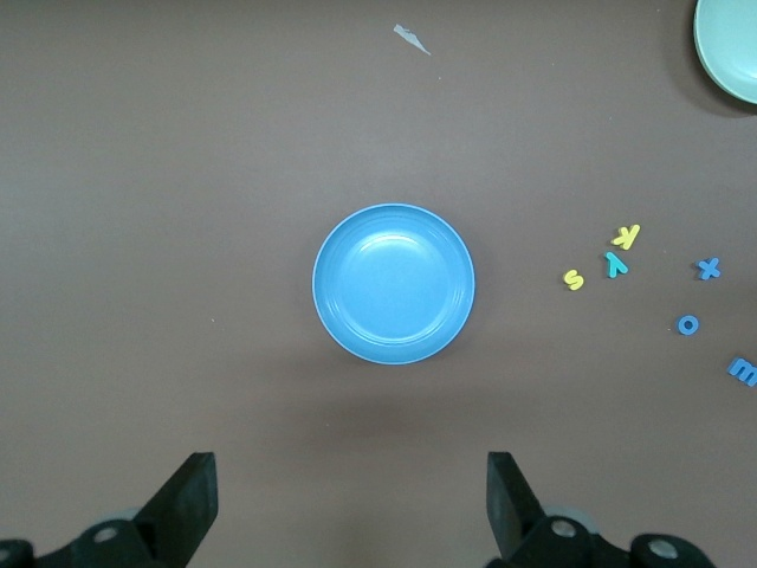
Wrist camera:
Q: Shift the hand to face the blue plate at x=393, y=272: how much over and up or down, in millimeters? Leave out the unit. Positive means left and up.
A: (-23, 47)
Q: would 900 mm of forward travel leave the gripper short of the blue plate at x=393, y=272
A: no
